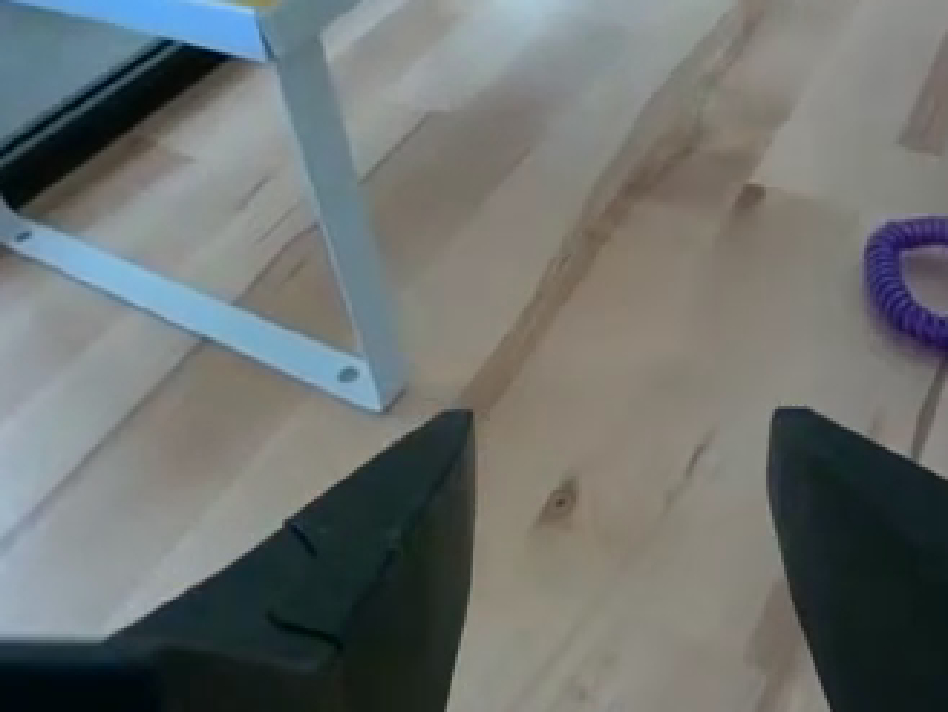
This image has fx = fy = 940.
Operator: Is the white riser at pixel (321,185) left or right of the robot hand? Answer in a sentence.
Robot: To line up with the white riser at pixel (321,185), the gripper must shift left.
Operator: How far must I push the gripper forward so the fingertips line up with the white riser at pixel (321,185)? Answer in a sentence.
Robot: Projected onto the approach axis, the distance from the fingertips to the white riser at pixel (321,185) comes to 129 mm.
